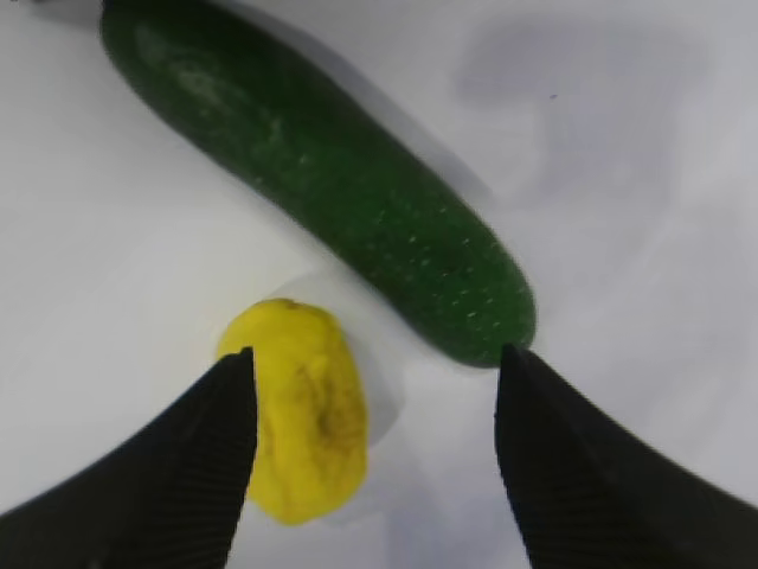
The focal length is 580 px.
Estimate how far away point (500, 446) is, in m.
0.118
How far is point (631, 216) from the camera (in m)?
0.255
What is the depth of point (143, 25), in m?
0.153
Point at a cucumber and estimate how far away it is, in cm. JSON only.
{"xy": [227, 85], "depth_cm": 15.7}
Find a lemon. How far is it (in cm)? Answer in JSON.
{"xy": [312, 455], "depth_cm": 17.0}
